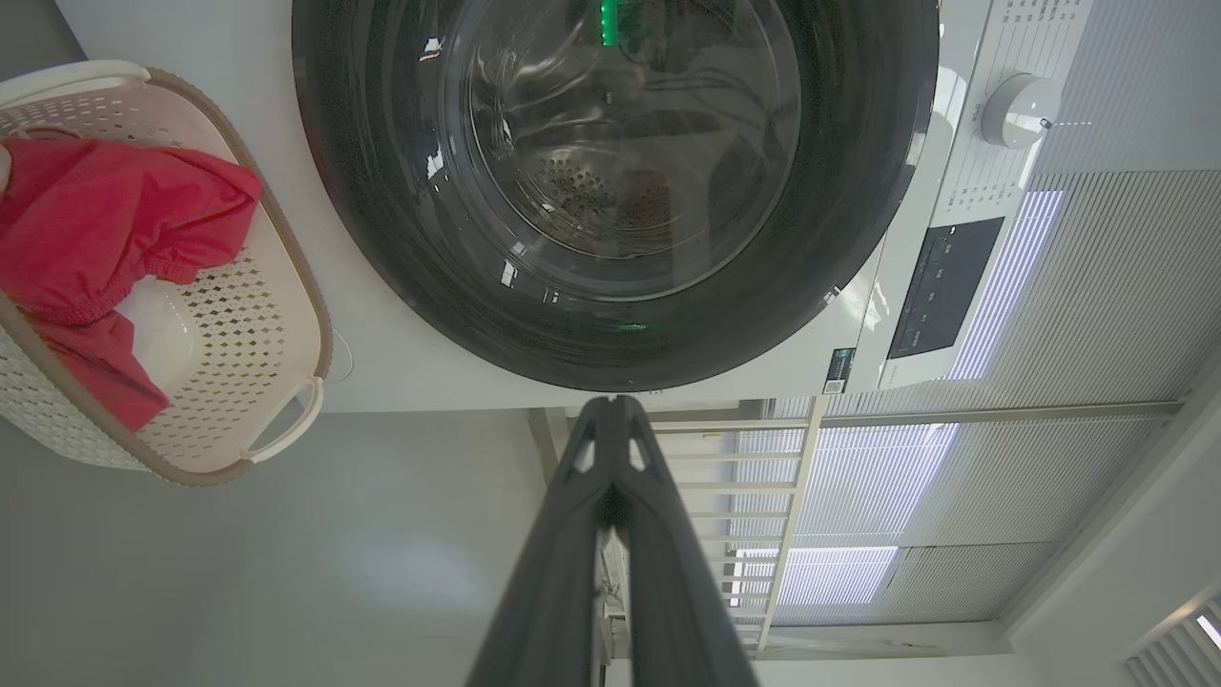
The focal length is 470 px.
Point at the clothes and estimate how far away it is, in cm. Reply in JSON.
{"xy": [86, 220], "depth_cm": 29.0}
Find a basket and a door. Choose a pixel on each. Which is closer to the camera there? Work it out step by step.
Basket: at (286, 315), depth ≈ 46.5 cm
Door: at (381, 238), depth ≈ 40.0 cm
Compare the depths: 40.0 < 46.5
Answer: door
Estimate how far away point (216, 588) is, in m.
0.472
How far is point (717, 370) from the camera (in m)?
0.464
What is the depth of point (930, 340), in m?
0.497
